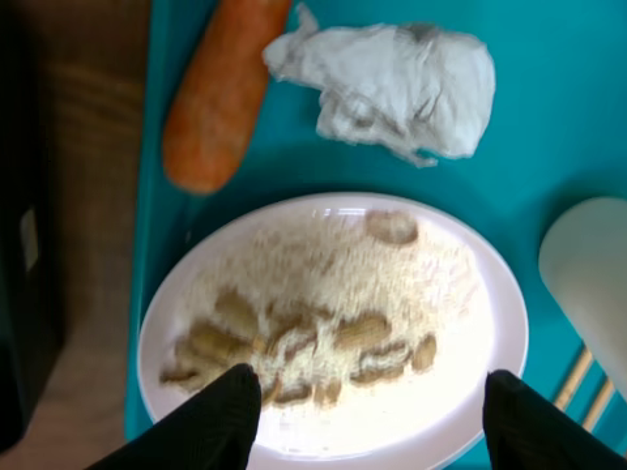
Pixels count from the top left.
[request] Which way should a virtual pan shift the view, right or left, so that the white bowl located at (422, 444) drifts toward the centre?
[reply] right
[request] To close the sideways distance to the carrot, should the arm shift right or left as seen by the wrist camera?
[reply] left
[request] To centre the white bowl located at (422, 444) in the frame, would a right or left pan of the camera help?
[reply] right
